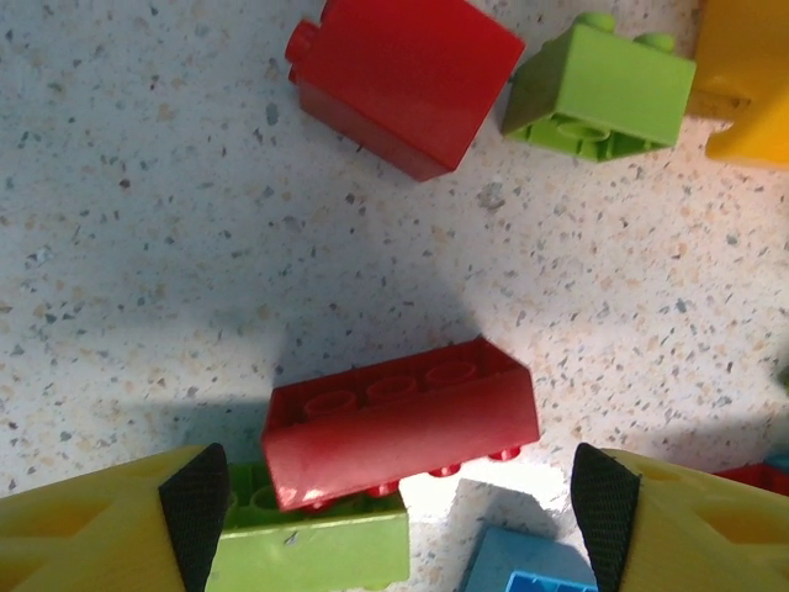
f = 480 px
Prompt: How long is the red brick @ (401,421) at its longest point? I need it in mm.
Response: 63 mm.

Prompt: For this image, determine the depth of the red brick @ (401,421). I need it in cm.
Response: 11.0 cm.

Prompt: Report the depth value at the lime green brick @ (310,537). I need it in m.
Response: 0.110 m.

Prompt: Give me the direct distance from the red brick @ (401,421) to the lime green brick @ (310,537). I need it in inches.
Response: 1.3 in.

